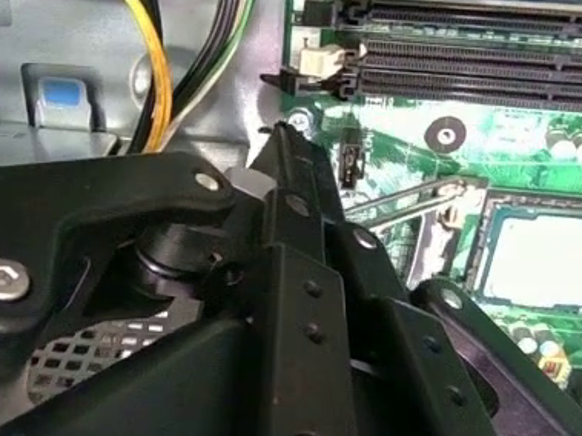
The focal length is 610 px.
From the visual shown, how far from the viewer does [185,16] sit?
17.6cm

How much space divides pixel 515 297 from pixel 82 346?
0.14 metres

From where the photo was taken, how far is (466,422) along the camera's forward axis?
3.31 inches

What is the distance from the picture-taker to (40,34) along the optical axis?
18.2cm

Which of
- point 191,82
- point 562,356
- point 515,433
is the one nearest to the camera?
point 515,433

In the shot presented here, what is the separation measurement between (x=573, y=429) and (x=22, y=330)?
8.6cm

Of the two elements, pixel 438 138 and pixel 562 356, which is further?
pixel 562 356

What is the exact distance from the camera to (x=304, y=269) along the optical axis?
0.326 feet

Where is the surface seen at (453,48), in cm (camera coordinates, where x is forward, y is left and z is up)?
(16.3, -4.3, 4.5)

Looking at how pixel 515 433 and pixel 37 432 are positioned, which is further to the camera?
pixel 515 433

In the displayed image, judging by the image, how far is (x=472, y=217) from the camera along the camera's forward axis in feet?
0.64

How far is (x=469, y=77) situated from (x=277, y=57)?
55 mm

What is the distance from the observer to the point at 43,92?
191 millimetres

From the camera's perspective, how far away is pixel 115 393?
0.07m

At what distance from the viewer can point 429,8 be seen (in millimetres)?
159

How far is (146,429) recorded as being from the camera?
0.217 feet

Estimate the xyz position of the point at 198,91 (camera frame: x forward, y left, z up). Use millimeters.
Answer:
(168, 26, 35)

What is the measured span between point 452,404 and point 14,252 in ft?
0.20

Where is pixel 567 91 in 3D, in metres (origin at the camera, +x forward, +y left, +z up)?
(0.167, -0.074, 0.034)

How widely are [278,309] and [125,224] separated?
0.03m

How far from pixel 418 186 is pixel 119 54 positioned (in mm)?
101

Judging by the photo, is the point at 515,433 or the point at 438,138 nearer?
the point at 515,433

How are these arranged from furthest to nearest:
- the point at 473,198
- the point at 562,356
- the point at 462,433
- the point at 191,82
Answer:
1. the point at 562,356
2. the point at 473,198
3. the point at 191,82
4. the point at 462,433
